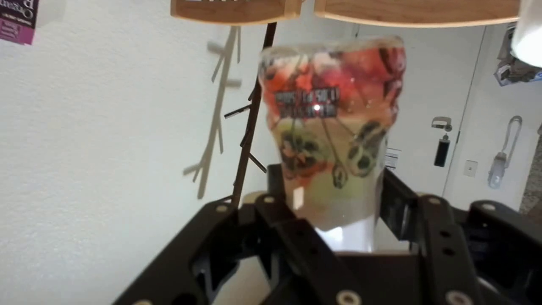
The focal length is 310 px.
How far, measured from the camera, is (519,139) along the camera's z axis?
2120 mm

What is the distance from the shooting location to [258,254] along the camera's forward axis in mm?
124

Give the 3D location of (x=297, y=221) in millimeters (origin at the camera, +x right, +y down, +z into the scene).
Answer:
(8, 23, 103)

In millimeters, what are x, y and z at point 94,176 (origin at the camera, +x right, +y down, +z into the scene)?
(-634, 81, 1100)

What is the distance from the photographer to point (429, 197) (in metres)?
0.126

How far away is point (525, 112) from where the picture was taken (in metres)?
2.107

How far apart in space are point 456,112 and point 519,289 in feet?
8.455

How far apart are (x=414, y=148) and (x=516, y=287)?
2535 mm

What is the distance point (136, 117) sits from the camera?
1.177 meters

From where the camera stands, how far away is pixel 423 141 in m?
2.399

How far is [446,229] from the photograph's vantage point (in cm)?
9.8

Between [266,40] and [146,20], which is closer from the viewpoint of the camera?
[146,20]

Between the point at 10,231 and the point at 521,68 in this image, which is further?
the point at 521,68

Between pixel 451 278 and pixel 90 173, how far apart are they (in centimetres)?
121.9

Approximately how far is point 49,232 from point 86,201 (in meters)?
0.142

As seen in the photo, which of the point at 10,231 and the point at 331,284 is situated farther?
the point at 10,231

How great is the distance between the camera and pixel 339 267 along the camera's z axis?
7.9 centimetres
